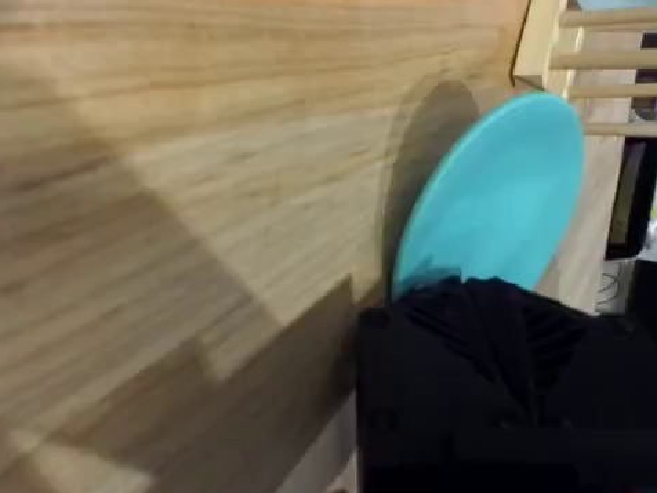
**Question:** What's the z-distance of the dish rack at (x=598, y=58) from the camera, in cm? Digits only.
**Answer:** 24.5

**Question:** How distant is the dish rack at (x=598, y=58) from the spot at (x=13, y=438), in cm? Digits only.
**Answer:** 27.6

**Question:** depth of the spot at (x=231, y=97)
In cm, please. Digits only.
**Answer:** 10.5

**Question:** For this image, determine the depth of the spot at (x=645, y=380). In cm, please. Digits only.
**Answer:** 13.7

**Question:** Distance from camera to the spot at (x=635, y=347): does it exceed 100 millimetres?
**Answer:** yes

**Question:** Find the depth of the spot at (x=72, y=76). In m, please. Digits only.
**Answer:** 0.078

